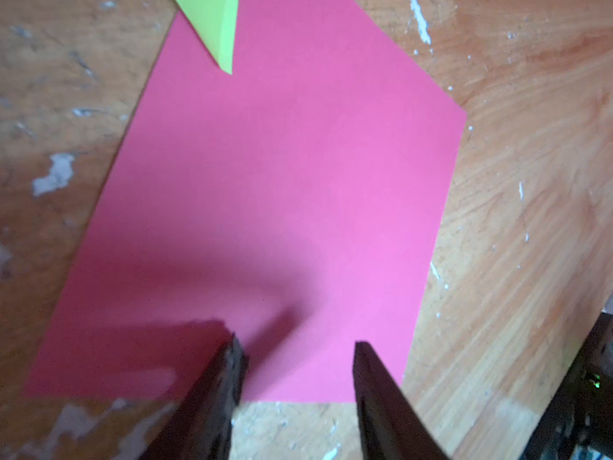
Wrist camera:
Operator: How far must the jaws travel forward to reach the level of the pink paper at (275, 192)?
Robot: 1.1 in
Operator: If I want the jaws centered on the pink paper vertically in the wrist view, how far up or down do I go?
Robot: 1.7 in up
